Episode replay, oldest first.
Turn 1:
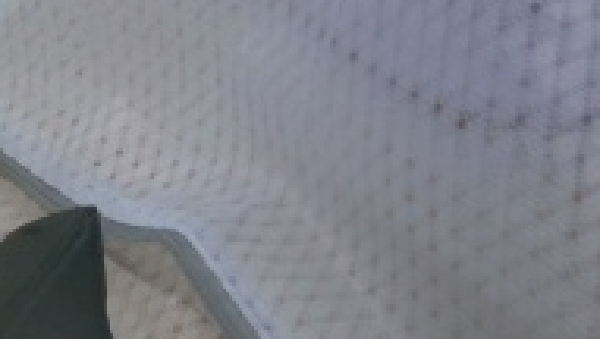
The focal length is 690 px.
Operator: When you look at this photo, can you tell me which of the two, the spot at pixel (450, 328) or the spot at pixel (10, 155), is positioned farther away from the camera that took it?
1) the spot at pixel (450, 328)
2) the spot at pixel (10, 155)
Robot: 2) the spot at pixel (10, 155)
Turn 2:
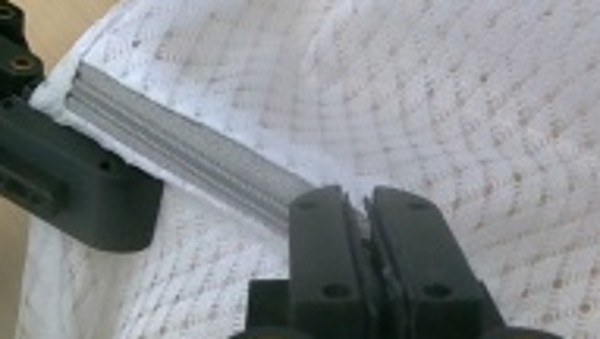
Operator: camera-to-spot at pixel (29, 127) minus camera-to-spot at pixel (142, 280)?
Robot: -22 millimeters
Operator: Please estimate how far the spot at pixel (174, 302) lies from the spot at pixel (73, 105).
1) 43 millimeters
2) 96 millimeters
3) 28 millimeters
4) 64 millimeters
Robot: 1) 43 millimeters
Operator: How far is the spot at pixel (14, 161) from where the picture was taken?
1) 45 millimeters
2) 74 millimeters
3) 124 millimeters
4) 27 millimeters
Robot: 3) 124 millimeters
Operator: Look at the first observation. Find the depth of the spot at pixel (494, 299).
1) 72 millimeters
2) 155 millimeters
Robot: 2) 155 millimeters
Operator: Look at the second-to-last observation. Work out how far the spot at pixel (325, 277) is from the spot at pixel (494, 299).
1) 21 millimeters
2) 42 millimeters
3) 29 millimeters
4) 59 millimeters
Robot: 2) 42 millimeters
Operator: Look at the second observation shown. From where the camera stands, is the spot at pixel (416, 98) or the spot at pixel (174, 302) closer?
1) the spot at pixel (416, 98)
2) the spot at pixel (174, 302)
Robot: 2) the spot at pixel (174, 302)
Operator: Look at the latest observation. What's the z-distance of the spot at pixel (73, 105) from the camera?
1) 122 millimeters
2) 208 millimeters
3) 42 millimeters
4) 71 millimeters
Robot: 1) 122 millimeters
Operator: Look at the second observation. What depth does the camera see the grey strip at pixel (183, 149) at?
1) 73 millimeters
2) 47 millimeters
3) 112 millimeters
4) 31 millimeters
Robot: 3) 112 millimeters
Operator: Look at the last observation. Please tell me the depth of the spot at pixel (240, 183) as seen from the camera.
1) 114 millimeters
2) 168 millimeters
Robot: 1) 114 millimeters
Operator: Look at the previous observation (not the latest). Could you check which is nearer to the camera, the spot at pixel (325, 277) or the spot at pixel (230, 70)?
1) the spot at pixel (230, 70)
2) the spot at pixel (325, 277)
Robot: 2) the spot at pixel (325, 277)
